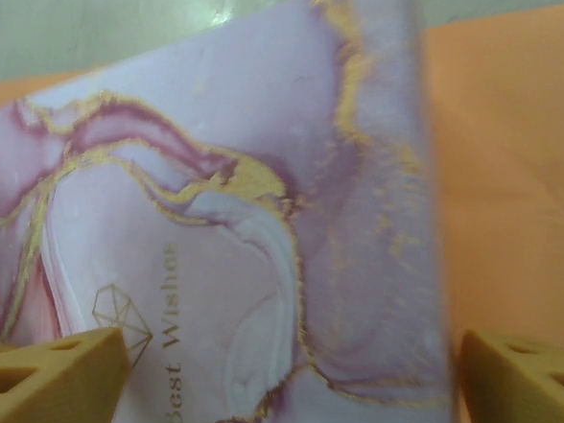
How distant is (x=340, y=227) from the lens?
0.07 meters

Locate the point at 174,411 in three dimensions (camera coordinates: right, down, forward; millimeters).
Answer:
(-26, 49, 92)

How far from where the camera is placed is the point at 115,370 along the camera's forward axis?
0.304 feet

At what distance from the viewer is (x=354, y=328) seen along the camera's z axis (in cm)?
7.1

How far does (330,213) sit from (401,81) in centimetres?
2.9

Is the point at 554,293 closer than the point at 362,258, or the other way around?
the point at 362,258

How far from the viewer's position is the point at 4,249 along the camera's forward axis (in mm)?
127

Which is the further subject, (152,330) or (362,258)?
(152,330)

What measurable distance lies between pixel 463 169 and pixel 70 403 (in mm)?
128

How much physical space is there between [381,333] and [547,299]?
0.08 m

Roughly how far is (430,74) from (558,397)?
109 millimetres

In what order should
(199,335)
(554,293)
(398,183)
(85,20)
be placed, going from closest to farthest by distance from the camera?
(398,183) < (199,335) < (554,293) < (85,20)

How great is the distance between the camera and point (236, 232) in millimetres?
85

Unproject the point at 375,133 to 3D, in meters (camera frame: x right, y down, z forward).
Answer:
(0.018, -0.015, 0.072)

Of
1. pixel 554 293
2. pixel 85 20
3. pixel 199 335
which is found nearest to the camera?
pixel 199 335

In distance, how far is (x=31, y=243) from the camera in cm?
12.2

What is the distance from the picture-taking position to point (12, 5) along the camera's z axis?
0.28 m

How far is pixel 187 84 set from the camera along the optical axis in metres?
0.10

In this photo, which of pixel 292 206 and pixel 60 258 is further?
pixel 60 258

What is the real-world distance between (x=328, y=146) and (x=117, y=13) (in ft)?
0.68

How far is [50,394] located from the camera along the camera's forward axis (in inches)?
2.74

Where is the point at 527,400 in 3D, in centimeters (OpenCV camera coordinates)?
(4.5, 3.5, 6.8)

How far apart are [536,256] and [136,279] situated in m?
0.12
